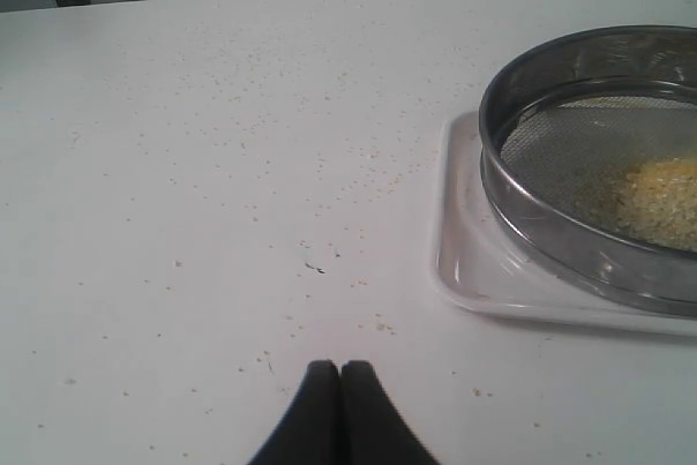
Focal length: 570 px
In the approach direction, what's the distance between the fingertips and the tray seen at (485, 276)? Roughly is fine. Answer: 19 centimeters
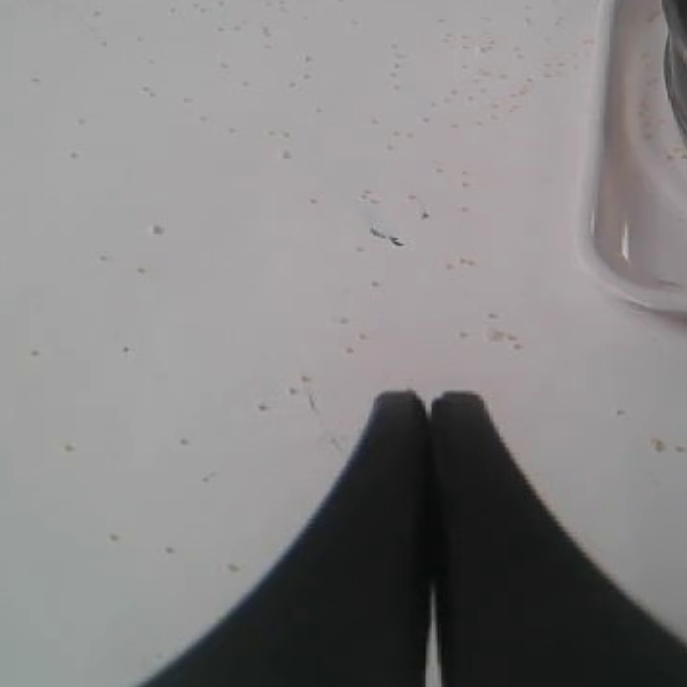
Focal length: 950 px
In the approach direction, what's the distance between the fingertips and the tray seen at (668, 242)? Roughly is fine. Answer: 19 centimeters
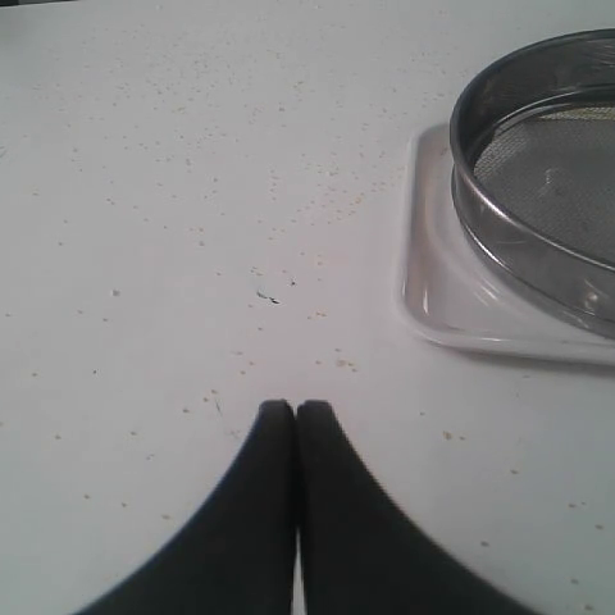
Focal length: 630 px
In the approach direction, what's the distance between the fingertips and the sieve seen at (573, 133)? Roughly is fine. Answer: 30 centimeters
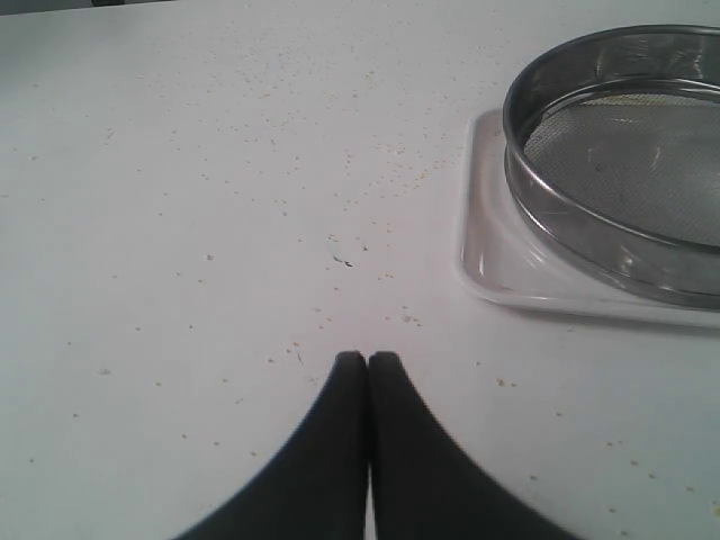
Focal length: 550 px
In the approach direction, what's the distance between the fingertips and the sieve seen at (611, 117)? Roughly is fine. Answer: 30 centimeters
